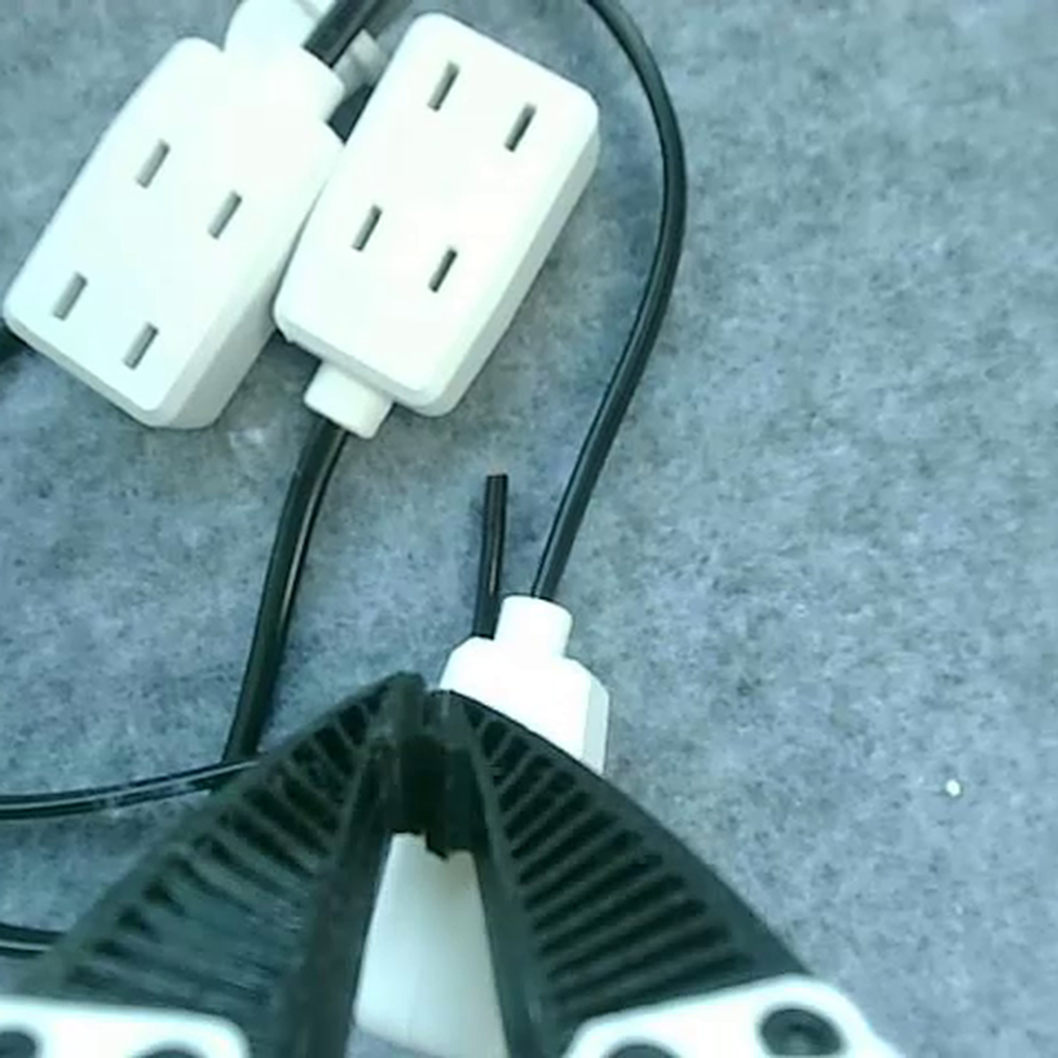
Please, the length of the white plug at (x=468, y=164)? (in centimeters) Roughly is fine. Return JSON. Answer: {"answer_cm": 5}
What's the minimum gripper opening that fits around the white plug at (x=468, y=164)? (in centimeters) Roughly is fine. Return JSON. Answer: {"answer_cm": 3}
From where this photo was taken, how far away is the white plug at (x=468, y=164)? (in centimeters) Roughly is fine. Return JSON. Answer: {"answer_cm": 13}
